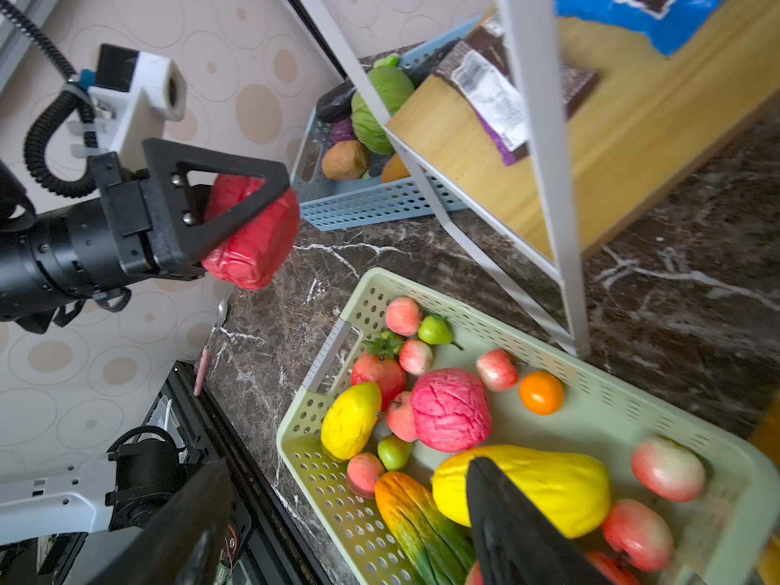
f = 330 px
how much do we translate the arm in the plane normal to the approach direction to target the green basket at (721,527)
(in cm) 18 centimeters to the right, then 8 centimeters down
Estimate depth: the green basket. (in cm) 16 centimeters
